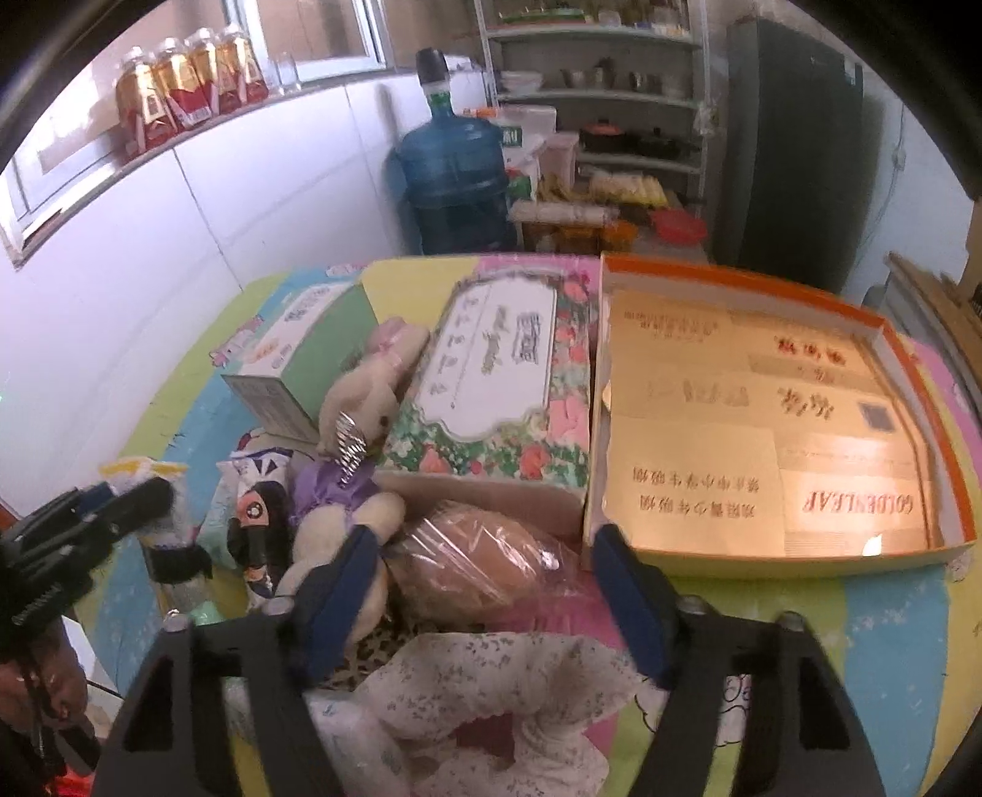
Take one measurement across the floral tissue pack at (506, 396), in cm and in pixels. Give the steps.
Actual size: about 8.0 cm
Endpoints: (413, 380), (589, 410)
Size in pixels = sqrt((589 - 413)^2 + (410 - 380)^2) = 179 px
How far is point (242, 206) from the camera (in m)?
0.410
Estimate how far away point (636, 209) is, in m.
1.035
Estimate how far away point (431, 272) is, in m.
0.348
